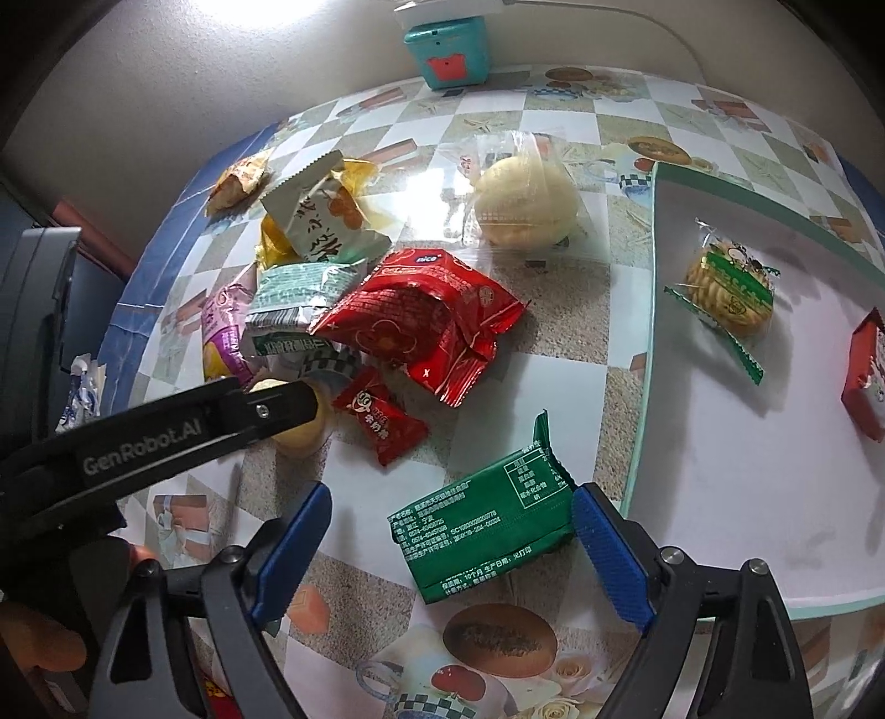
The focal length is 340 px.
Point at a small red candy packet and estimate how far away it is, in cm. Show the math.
Position in the image: (391, 430)
Edges: (350, 385), (408, 449)
Size in pixels = sqrt((408 - 350)^2 + (449 - 385)^2) = 86 px
Physical size: about 4.2 cm
Distance = focal length * physical size / size in pixels = 340 * 4.2 / 86 = 16.6 cm
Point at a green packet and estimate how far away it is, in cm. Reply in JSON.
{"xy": [484, 525], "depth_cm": 11.9}
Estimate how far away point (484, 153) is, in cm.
16.1
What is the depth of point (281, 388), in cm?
14.7
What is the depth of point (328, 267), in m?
0.179
